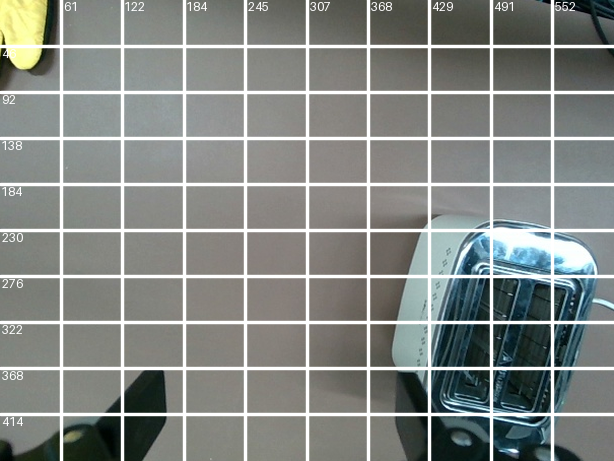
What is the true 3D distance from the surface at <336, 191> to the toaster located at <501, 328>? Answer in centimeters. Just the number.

28.1

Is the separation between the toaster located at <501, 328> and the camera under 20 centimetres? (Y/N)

N

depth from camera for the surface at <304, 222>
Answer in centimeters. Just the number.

57.7

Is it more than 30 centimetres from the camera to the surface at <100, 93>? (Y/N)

Y

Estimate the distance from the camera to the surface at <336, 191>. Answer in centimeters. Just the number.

57.4

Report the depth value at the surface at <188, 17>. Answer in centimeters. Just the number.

55.4

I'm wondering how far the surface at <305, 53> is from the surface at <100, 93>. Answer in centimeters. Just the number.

29.8

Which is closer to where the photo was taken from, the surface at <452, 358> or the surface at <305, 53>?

surface at <452, 358>

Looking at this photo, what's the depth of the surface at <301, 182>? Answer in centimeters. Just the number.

57.2

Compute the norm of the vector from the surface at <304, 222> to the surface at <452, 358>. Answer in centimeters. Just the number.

27.2

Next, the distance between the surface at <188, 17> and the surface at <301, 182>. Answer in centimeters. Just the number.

28.0

